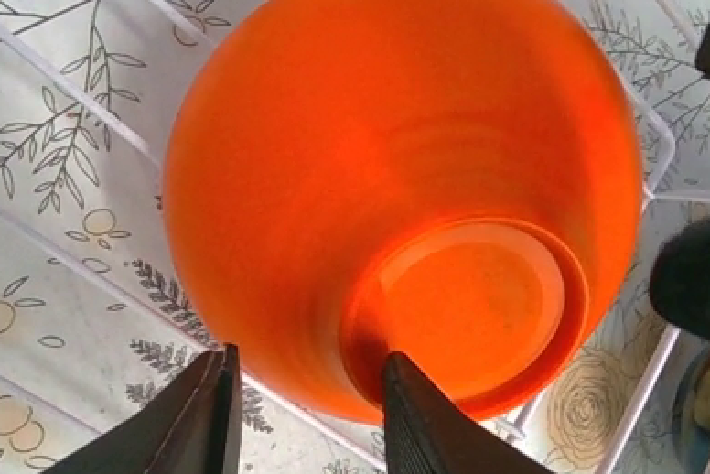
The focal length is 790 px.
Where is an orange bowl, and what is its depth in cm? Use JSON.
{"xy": [401, 171], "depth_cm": 13.5}
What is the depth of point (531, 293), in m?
0.14
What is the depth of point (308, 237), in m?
0.14
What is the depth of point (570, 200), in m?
0.14
